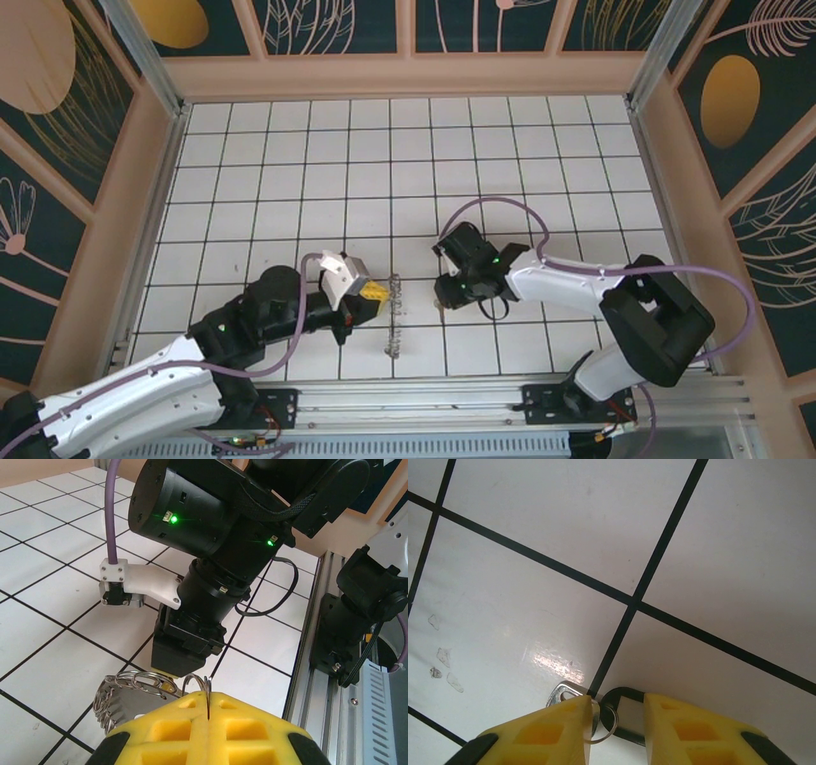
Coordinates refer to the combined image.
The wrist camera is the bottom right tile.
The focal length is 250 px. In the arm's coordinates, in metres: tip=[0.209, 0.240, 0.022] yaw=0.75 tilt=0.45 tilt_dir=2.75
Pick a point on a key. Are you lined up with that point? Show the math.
Key: at (621, 691)
Where the gripper would land: (622, 696)
Error right in the picture ≈ 0.000 m
Error up in the picture ≈ 0.001 m
Picture right, in the arm's axes = (cos(yaw), sin(yaw)) = (cos(0.75), sin(0.75)) = (0.732, 0.682)
Picture up, in the arm's axes = (-sin(yaw), cos(yaw)) = (-0.682, 0.732)
Move = error right · picture right + error up · picture up = 0.000 · (0.732, 0.682) + 0.001 · (-0.682, 0.732) = (-0.001, 0.001) m
Goal = tip + move = (0.209, 0.240) + (-0.001, 0.001) = (0.208, 0.241) m
Distance to move = √((-0.001)² + 0.001²) = 0.001 m
Lined up (within 0.02 m)? 0.001 < 0.02, so yes
